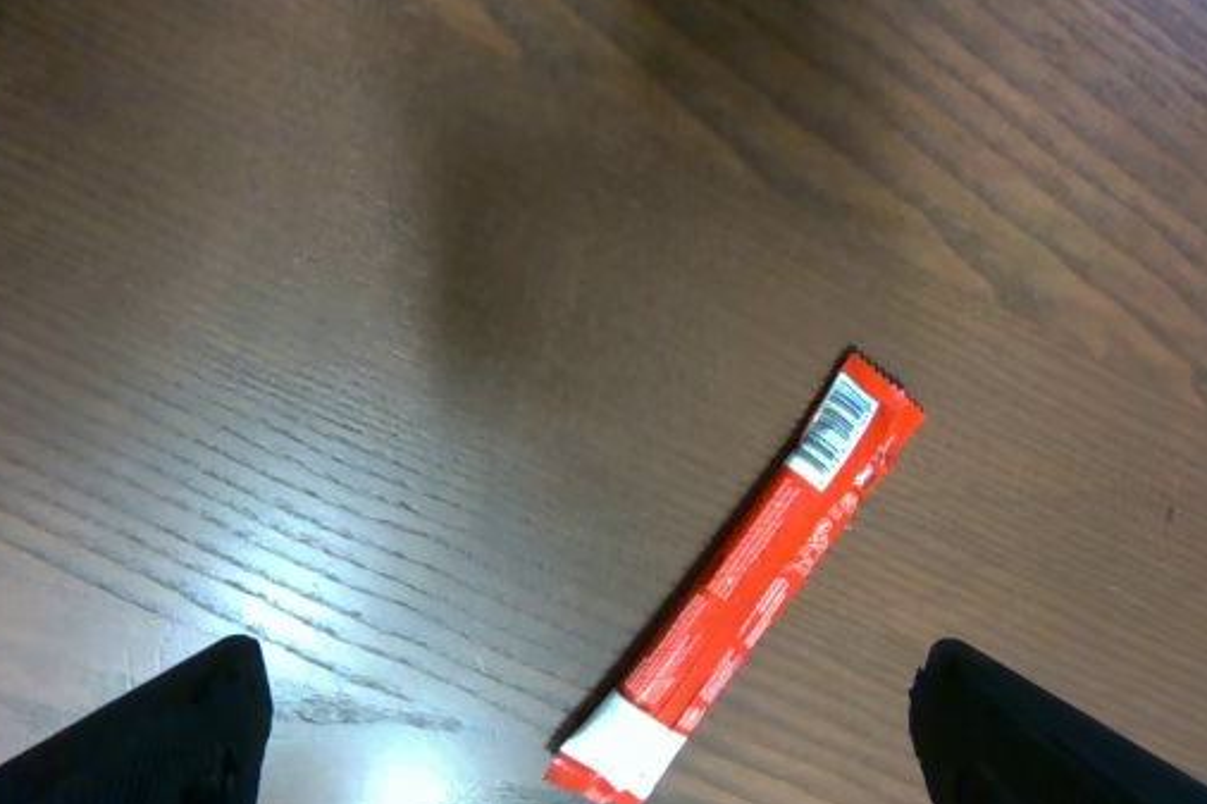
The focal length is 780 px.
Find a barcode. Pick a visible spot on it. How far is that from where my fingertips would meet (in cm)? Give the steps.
Where the fingertips would meet: pixel (578, 684), depth ≈ 9.5 cm
Barcode: pixel (848, 409), depth ≈ 23.1 cm
Forward = object depth − fingertip depth = 23.1 − 9.5 = 13.6 cm
Right of the fingertips ≈ 7.9 cm
Down from the fingertips ≈ -3.4 cm
Total distance = √(forward² + right² + down²) = √(13.6² + 7.9² + (-3.4)²) = 16.1 cm
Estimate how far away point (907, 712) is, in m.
0.25
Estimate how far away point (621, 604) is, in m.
0.23
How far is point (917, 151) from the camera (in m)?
0.23
